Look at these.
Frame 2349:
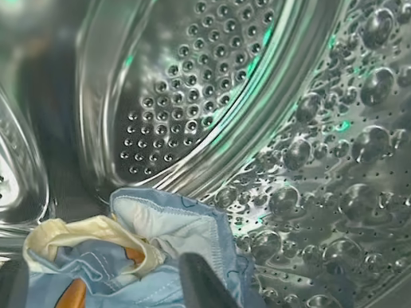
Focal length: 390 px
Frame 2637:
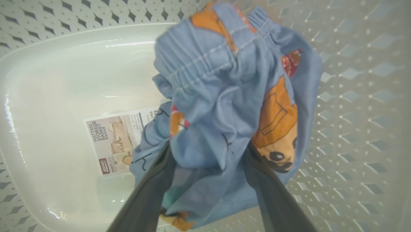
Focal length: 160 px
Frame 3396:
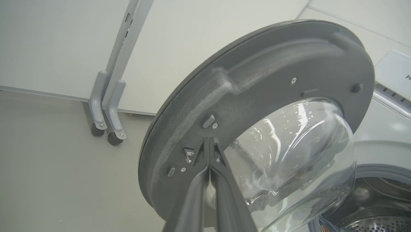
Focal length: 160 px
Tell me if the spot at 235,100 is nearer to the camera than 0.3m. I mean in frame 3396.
yes
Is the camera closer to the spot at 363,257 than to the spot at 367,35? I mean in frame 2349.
yes
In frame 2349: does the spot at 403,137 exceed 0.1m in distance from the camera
yes
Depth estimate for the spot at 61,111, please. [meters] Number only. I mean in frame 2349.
0.336
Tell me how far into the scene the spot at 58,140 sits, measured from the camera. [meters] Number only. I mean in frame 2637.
0.114
